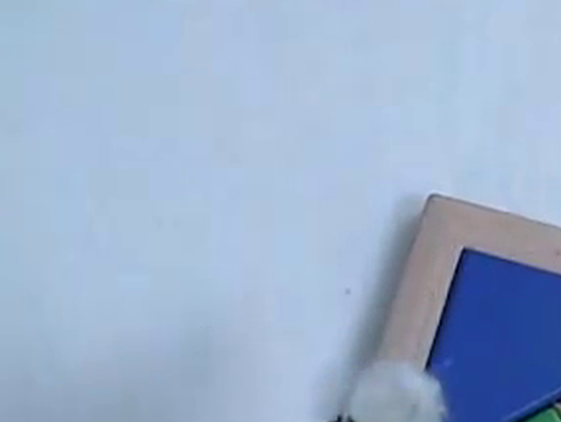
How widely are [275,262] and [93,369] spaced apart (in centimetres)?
4.2

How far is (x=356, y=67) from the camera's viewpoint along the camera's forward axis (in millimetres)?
201

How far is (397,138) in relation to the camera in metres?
0.193

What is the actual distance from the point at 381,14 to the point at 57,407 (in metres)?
0.110

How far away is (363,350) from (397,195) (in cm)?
3.5

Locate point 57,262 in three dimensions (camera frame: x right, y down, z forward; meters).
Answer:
(-0.045, 0.011, 0.190)

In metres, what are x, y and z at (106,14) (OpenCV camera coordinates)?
(-0.038, -0.044, 0.213)

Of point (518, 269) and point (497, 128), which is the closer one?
point (518, 269)

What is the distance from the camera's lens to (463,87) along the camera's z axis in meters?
0.196

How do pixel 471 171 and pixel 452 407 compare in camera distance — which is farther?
pixel 471 171

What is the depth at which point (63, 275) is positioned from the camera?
0.618ft

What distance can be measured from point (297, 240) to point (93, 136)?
0.051 meters

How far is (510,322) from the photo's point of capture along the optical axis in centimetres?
16.5

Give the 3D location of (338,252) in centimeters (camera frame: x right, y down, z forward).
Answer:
(1.2, 0.8, 18.3)

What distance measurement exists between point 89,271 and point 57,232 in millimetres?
11

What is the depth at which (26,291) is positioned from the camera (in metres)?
0.188

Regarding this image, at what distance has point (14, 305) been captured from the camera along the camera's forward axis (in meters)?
0.187

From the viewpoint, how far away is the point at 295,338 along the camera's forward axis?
0.581ft

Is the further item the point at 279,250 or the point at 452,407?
the point at 279,250

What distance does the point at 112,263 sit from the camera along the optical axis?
0.188 meters

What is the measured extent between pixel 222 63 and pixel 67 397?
0.261 ft
